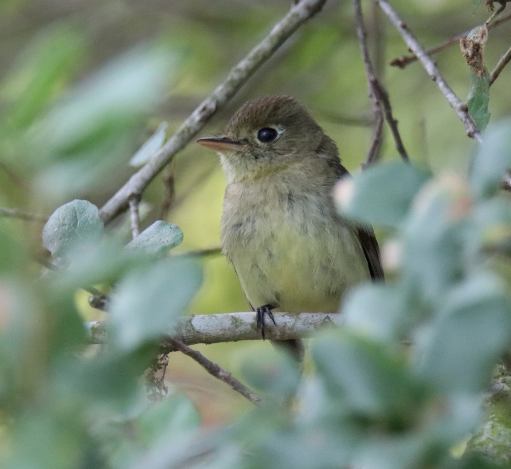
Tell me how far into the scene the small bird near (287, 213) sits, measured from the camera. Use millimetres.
approximately 302 mm
